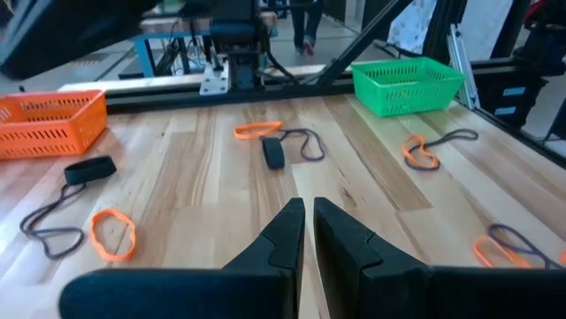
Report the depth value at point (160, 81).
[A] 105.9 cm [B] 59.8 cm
B
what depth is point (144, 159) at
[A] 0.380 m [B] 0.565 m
A
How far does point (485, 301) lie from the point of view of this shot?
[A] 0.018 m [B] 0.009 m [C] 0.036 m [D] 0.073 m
C
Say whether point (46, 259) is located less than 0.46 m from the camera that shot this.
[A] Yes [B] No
A
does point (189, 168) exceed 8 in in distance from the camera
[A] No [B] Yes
B
